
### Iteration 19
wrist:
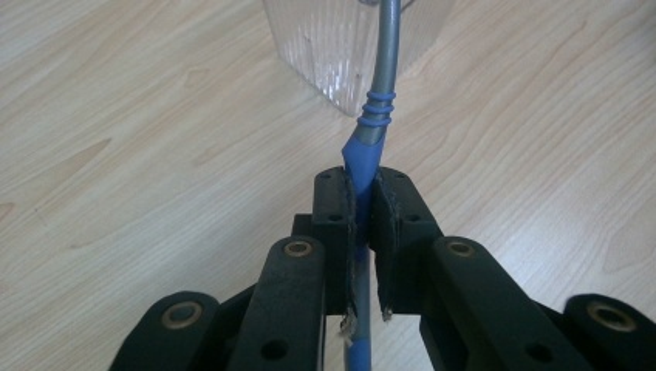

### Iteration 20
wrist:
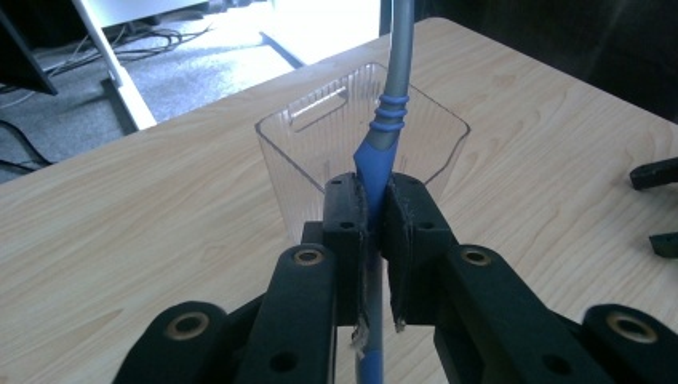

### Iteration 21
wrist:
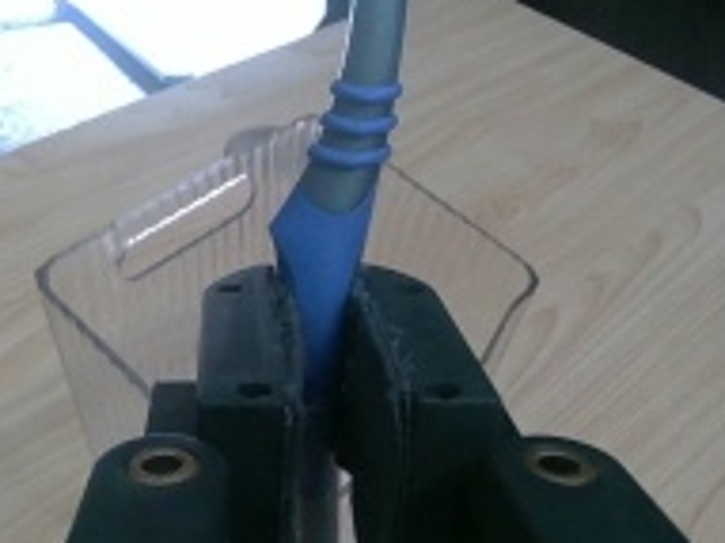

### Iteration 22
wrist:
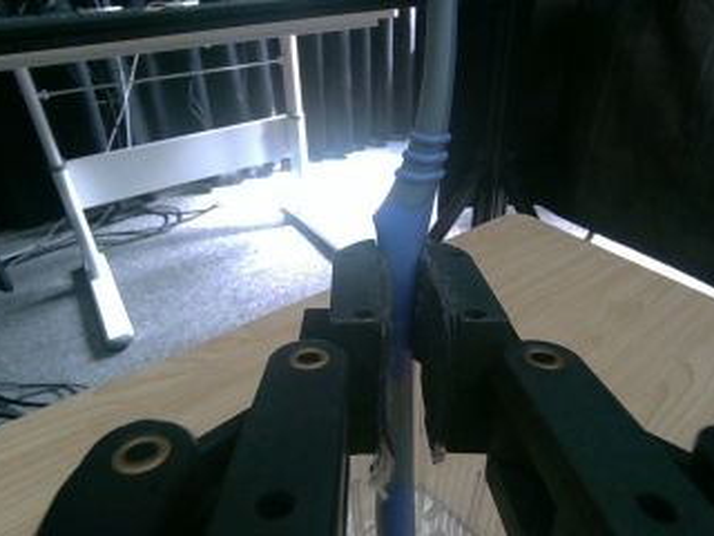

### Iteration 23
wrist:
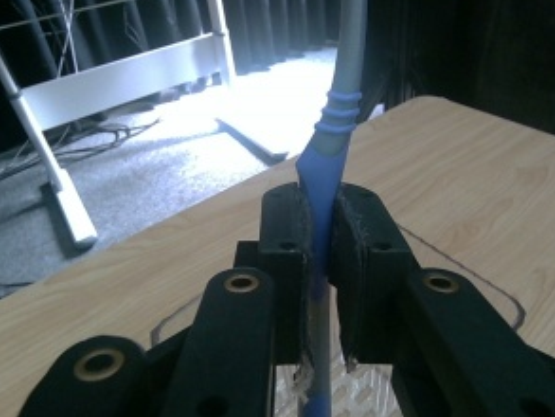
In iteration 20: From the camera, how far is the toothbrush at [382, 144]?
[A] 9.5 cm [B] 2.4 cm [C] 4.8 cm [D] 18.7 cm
[A] 9.5 cm
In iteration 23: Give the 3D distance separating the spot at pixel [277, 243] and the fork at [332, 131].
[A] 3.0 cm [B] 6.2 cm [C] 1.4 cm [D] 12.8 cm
[A] 3.0 cm
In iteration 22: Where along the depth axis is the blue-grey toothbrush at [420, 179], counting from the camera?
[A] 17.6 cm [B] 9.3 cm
[B] 9.3 cm
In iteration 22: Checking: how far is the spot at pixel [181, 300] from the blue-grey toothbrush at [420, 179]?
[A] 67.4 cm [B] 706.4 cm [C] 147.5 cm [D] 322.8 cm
[C] 147.5 cm
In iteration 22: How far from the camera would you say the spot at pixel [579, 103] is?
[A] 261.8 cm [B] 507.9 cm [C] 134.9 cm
[C] 134.9 cm
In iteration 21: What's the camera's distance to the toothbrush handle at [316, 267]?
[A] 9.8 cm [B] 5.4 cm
[A] 9.8 cm
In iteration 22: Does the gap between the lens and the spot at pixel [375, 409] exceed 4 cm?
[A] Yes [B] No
[A] Yes
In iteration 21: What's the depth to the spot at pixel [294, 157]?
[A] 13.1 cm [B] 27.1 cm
[B] 27.1 cm
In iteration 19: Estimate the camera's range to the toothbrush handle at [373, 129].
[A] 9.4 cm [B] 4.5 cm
[A] 9.4 cm
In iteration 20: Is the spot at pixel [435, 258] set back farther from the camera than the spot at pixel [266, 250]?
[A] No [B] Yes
[A] No
